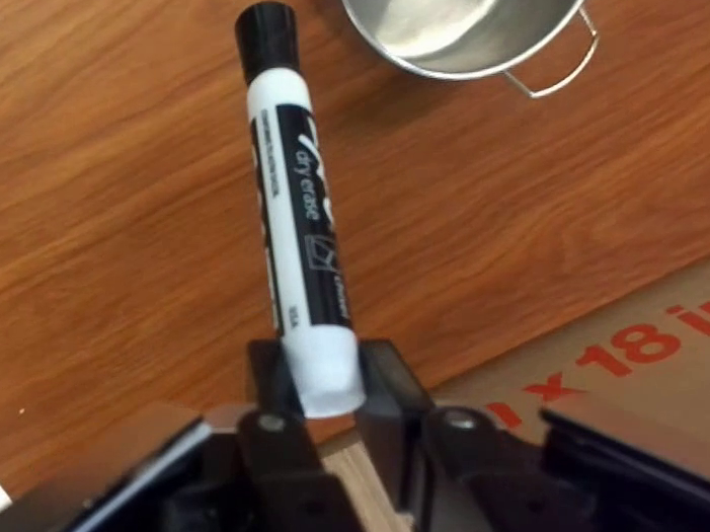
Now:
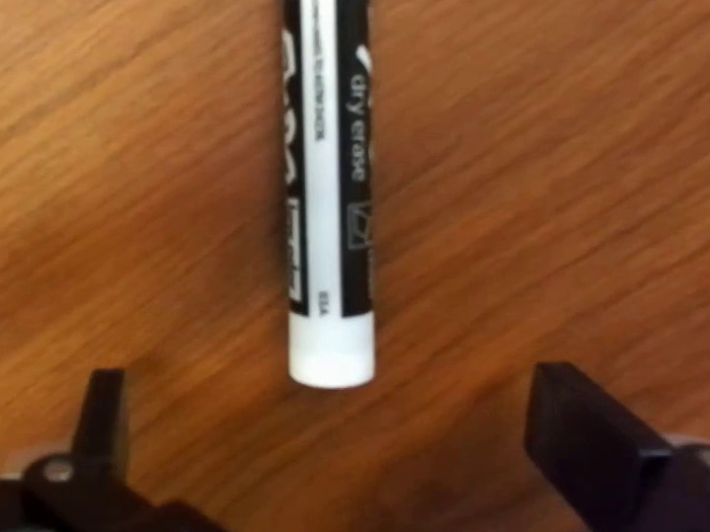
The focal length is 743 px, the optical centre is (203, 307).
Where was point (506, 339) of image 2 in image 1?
[395, 304]
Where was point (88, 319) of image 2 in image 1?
[206, 282]
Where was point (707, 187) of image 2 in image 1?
[487, 244]
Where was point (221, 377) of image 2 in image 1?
[264, 313]
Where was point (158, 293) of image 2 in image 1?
[240, 272]
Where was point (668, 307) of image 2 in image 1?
[467, 295]
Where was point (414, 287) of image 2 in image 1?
[357, 278]
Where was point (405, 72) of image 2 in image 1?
[363, 184]
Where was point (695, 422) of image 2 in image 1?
[474, 346]
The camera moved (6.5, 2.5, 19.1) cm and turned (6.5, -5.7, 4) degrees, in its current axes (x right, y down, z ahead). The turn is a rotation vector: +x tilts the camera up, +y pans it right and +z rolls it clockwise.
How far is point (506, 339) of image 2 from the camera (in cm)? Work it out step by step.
In image 1: (395, 304)
Lens distortion: small
Without the rotation = (395, 304) rotated by (-6.5, 5.7, -4) degrees = (480, 373)
Shift in y = 373 - 339 = 34 px
Pixels from centre = 373 - 307 = 66 px
Depth = (focal length × move down - pixels from centre × move ahead) / shift = (743 × 2.5 - 66 × 19.1) / 34 = (1857.5 - 1260.6) / 34 = 596.9 / 34 = 17.6 cm
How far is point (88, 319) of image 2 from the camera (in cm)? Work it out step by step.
In image 1: (206, 282)
Lens distortion: small
Without the rotation = (206, 282) rotated by (-6.5, 5.7, -4) degrees = (282, 364)
Shift in x = 282 - 88 = 194 px
Pixels from centre = 282 - 203 = 79 px
Depth = (focal length × move right - pixels from centre × move ahead) / shift = (743 × 6.5 - 79 × 19.1) / 194 = (4829.5 - 1508.9) / 194 = 3320.6 / 194 = 17.1 cm
